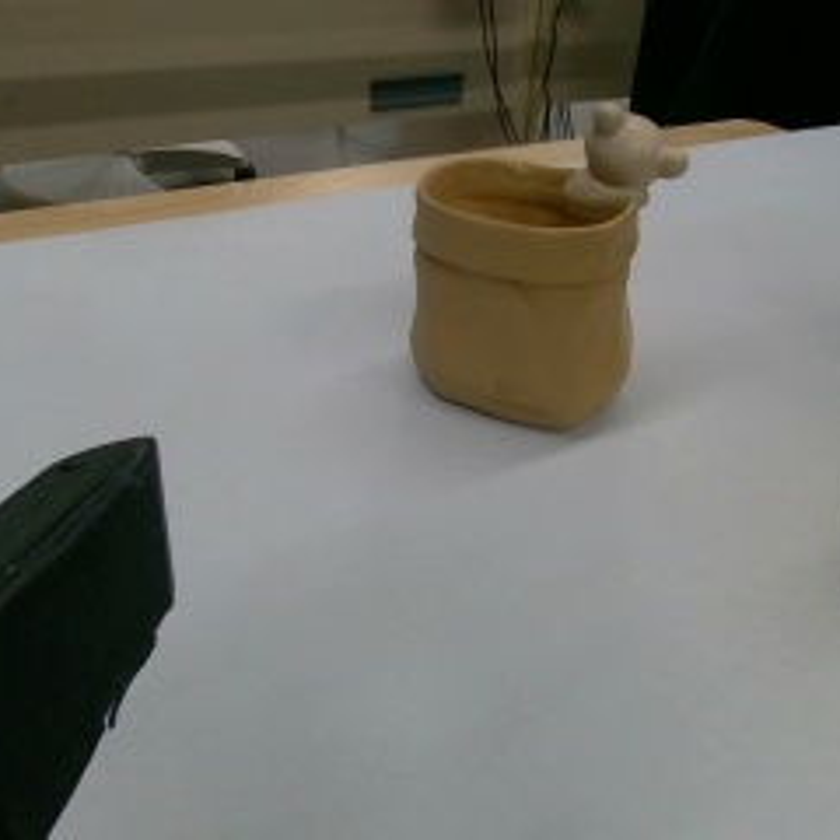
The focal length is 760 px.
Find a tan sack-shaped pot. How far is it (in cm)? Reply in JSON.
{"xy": [519, 330], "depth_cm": 25.5}
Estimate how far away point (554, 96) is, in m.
1.62
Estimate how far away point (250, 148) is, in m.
2.04
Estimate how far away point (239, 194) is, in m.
0.50
